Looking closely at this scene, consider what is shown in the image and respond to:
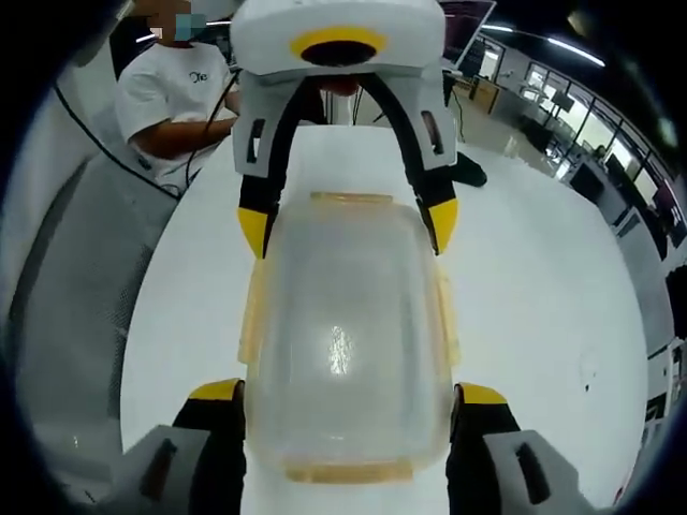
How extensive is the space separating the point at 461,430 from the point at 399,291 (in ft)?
0.405

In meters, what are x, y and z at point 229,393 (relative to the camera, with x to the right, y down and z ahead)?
(-0.051, 0.053, 0.080)

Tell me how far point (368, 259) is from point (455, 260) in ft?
0.359

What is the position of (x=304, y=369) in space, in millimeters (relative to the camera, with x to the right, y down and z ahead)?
(-28, 68, 146)

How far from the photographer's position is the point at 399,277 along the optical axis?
0.181 meters

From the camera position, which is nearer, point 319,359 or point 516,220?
point 319,359

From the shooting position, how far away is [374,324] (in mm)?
165

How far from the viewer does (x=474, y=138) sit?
191.9 centimetres

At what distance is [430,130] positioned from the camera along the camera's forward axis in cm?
10.2

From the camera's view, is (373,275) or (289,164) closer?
(373,275)

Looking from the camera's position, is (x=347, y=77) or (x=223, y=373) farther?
(x=223, y=373)

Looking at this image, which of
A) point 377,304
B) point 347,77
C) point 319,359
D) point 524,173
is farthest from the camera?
point 524,173

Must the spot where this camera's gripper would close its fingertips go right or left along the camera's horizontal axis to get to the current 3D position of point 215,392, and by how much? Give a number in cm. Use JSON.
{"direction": "left", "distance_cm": 6.9}

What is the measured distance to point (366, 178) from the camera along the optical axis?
0.289 meters

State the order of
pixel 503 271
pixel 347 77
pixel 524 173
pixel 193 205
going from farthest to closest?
pixel 524 173, pixel 193 205, pixel 503 271, pixel 347 77

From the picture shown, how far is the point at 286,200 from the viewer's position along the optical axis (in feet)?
0.865

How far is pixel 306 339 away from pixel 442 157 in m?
0.150

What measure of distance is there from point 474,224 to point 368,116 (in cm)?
218.0

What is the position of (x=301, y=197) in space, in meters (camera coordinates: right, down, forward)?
(-0.054, -0.092, 0.265)

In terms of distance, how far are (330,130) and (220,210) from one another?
0.257m

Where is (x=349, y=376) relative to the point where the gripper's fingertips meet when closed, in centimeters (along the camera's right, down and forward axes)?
(-0.8, 1.6, 1.8)

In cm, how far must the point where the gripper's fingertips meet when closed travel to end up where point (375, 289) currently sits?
6.7

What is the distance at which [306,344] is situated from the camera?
0.511 feet

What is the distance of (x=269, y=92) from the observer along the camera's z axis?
0.292ft

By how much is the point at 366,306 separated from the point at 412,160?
0.109 metres

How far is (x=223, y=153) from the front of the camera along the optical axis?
1.080 ft

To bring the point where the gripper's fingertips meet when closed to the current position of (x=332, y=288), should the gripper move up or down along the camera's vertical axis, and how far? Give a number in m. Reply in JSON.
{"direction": "up", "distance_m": 0.043}
